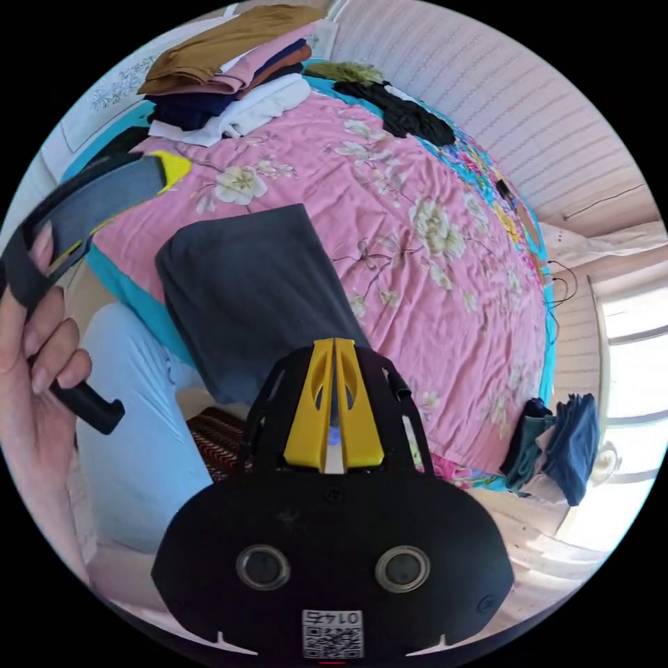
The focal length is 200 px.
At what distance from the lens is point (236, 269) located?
215 mm

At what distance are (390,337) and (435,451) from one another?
251mm

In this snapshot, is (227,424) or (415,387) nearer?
(415,387)

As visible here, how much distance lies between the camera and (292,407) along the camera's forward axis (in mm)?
76

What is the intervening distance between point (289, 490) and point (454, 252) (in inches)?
19.82

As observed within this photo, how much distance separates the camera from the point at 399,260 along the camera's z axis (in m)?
0.320

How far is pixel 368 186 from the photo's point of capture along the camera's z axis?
332 mm

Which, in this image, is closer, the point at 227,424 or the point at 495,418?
the point at 495,418

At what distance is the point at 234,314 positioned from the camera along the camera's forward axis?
21.7cm

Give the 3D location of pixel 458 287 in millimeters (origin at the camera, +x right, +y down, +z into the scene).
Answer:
(267, -109, 354)

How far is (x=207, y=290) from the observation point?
0.672 ft

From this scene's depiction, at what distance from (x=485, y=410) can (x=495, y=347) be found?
15.4 cm

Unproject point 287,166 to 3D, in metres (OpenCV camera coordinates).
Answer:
(-0.082, -0.320, 0.275)

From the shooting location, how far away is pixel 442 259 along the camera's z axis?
1.165 feet

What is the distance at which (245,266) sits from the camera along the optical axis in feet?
0.721

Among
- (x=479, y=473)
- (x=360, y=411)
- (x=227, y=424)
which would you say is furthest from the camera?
(x=227, y=424)

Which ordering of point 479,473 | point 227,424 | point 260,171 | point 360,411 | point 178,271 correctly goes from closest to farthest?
1. point 360,411
2. point 178,271
3. point 260,171
4. point 479,473
5. point 227,424

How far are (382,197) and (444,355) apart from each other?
13.49 inches

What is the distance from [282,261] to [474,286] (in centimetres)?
42.6

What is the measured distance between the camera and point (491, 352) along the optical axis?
374mm

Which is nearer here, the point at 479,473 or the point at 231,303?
the point at 231,303

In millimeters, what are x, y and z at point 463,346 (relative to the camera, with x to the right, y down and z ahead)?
(266, 15, 341)

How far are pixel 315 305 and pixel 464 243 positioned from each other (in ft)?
1.424
